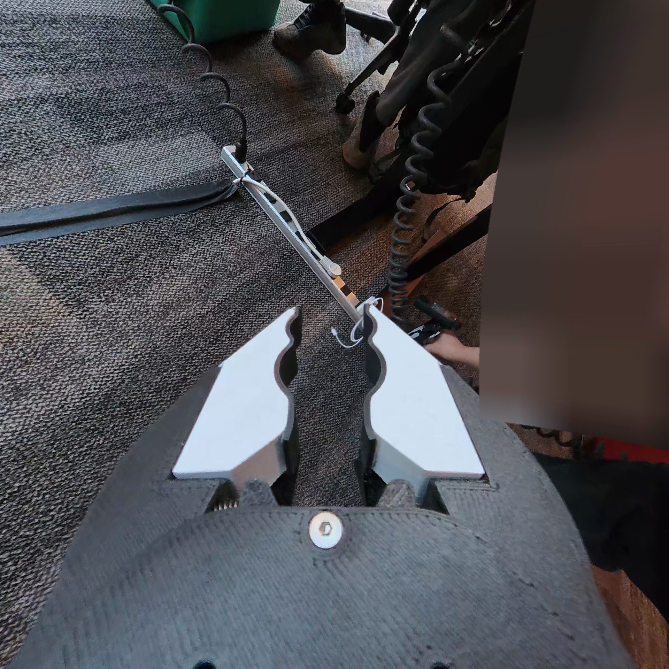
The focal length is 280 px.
depth from camera for the white plug located at (331, 268)
(Unit: m) Leave out the unit. -> 0.742
closest to cam between the spot at pixel (230, 304) and the long silver power strip located at (289, 224)? -> spot at pixel (230, 304)
farther from camera: the spot at pixel (92, 385) or the spot at pixel (276, 37)? -> spot at pixel (276, 37)
the depth at the spot at pixel (135, 320), in m? Leave out the unit. -> 0.536
Pick the farther one: the spot at pixel (14, 18) or the spot at pixel (97, 409). -> spot at pixel (14, 18)
